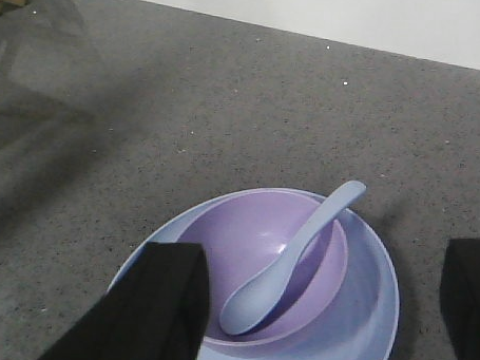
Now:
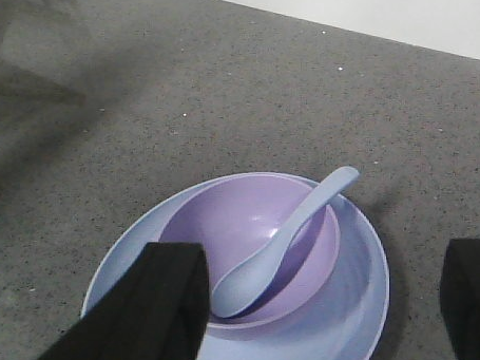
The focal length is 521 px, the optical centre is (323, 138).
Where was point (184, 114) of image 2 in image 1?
[191, 132]
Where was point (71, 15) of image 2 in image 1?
[79, 37]
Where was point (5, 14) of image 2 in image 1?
[15, 37]
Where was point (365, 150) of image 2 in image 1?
[372, 163]
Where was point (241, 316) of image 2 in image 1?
[250, 333]
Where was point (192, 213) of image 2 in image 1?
[200, 231]
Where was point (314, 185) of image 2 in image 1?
[322, 200]
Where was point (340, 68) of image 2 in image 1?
[345, 82]
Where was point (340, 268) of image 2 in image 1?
[349, 283]
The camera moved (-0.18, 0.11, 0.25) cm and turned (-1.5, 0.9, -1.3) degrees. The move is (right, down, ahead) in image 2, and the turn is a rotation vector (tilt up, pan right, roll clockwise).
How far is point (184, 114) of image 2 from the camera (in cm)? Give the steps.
In image 1: (191, 132)
Lens distortion: small
Corrected for the turn = (191, 132) rotated by (1.5, -0.9, 1.3) degrees = (182, 115)
Parallax in x = 182 - 184 = -2 px, too small to triangulate
Depth by eye ≈ 60.0 cm
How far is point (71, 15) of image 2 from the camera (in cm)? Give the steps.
In image 1: (79, 37)
Lens distortion: small
Corrected for the turn = (79, 37) rotated by (1.5, -0.9, 1.3) degrees = (70, 16)
Parallax in x = 70 - 71 = -1 px, too small to triangulate
Depth by eye ≈ 80.8 cm
